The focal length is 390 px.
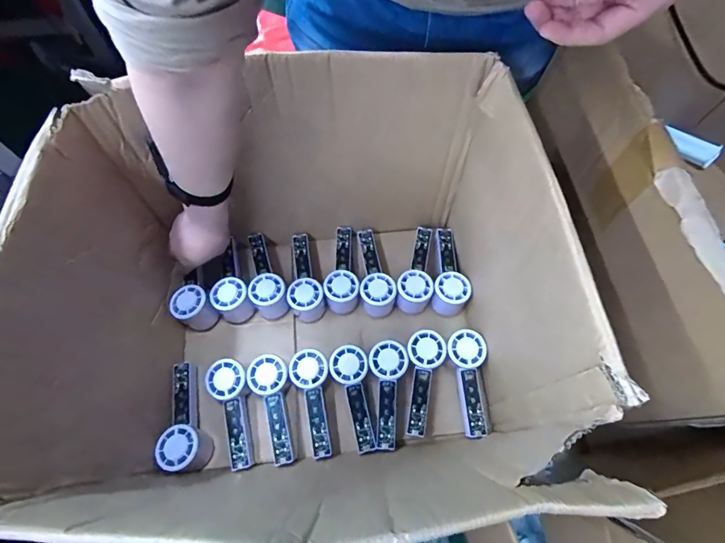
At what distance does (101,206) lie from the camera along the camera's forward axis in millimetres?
472

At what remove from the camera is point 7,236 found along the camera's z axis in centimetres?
34.2

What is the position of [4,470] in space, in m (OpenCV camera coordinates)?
(-0.284, 0.158, 0.310)

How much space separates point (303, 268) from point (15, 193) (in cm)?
38.7

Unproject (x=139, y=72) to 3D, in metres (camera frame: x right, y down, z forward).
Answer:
(-0.177, -0.158, 0.312)

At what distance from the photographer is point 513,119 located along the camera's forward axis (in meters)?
0.41

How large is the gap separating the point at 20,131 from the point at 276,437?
150.3cm

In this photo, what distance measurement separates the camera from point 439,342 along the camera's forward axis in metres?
0.59

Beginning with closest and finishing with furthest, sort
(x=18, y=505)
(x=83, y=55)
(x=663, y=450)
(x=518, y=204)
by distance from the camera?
(x=18, y=505) → (x=518, y=204) → (x=663, y=450) → (x=83, y=55)

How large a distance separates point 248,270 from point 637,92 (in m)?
0.60

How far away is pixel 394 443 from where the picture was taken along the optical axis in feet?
1.82

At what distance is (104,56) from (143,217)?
150.1cm

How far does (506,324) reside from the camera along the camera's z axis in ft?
1.74

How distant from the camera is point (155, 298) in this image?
59.6 cm

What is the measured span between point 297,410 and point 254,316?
172 millimetres

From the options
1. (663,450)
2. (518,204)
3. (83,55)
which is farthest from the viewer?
(83,55)

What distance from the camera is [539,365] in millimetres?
436

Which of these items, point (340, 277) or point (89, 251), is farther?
point (340, 277)

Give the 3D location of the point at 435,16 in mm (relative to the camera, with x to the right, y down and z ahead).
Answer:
(90, -316, 486)

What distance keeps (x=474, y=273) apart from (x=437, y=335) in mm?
121

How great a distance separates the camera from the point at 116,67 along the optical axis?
163.5 centimetres

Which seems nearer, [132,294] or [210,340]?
[132,294]

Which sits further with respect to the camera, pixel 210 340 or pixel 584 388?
pixel 210 340
